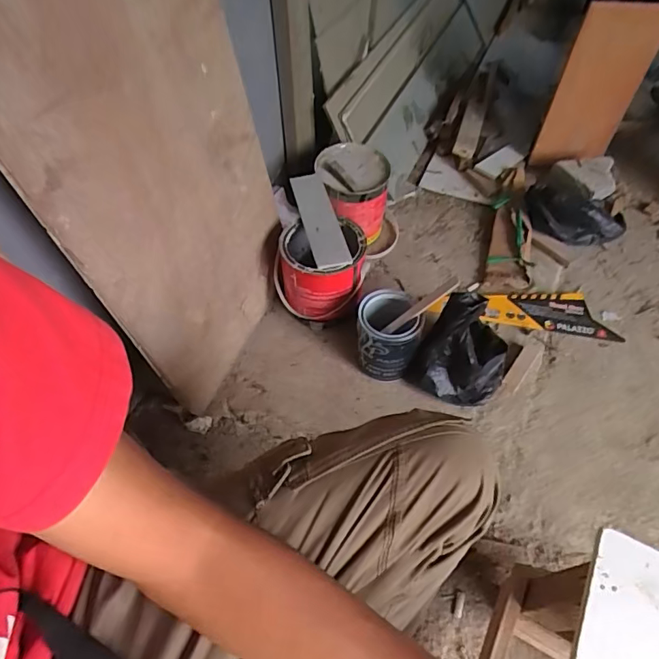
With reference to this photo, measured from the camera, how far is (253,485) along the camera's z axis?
0.421 meters

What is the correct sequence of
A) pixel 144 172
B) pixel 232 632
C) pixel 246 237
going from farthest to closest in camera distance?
pixel 246 237, pixel 144 172, pixel 232 632

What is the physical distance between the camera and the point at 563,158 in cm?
116.3

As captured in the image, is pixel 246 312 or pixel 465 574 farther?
pixel 246 312

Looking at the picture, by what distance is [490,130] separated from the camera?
127.9 centimetres

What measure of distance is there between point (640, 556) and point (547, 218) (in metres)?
0.744

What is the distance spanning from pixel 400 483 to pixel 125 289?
40.3 centimetres

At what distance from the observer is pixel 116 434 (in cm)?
27.9

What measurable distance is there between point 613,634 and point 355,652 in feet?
0.908

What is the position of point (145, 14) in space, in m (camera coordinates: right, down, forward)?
(-0.206, -0.353, 0.546)

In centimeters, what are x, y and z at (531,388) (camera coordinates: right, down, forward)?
(34.8, 10.2, 83.9)

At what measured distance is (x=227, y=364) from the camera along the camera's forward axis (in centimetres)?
87.1

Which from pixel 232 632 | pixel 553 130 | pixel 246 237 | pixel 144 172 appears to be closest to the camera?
pixel 232 632

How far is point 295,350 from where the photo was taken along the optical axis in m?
0.898

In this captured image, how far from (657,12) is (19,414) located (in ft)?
3.941

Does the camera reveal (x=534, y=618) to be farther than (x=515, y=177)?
No

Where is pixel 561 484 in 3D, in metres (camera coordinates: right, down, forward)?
(0.352, 0.235, 0.740)

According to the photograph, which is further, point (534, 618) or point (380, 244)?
point (380, 244)

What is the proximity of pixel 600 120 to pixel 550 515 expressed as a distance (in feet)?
2.736

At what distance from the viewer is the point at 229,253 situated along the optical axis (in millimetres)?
798

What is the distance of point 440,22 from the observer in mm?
1460

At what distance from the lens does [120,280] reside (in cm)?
58.5

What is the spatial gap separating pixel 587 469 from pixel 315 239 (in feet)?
1.892
